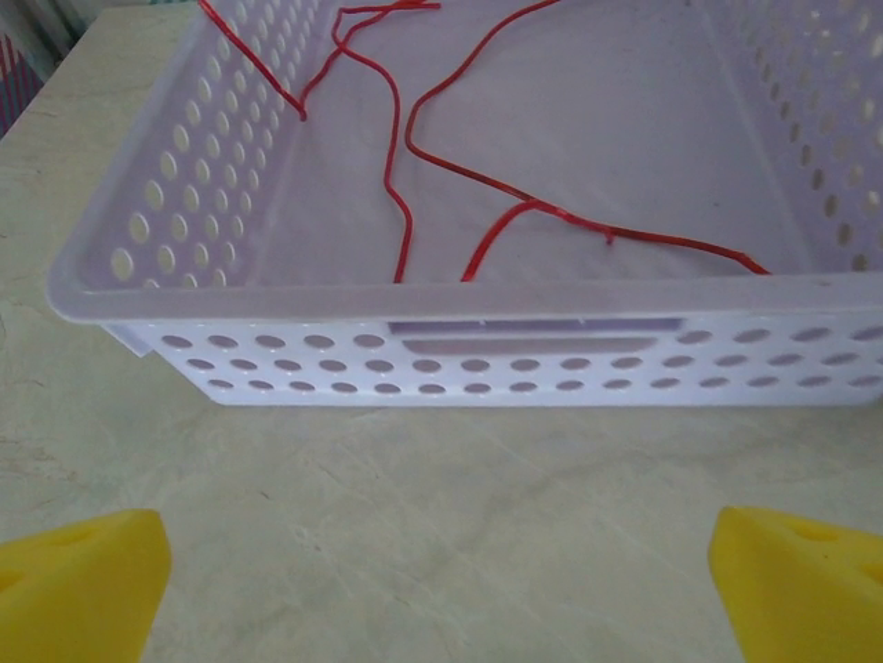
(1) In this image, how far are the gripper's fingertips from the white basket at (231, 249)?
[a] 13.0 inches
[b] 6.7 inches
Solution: b
